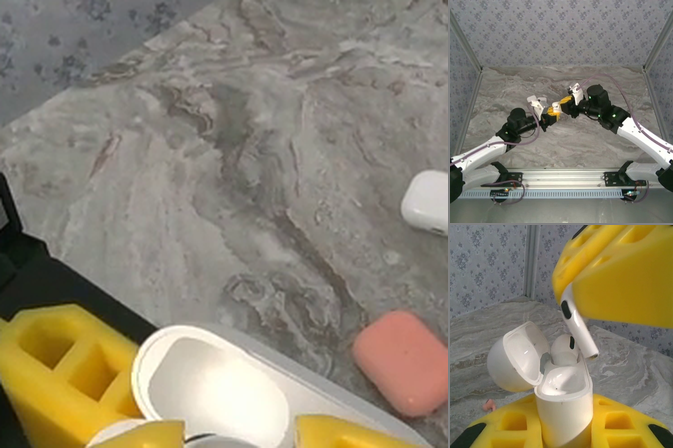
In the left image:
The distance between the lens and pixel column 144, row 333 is 15.0 cm.
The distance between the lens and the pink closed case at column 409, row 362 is 39.1 cm.
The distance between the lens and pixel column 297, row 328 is 44.5 cm.
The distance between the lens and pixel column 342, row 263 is 46.7 cm.
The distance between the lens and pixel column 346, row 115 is 55.4 cm.
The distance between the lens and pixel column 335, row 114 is 55.8 cm.
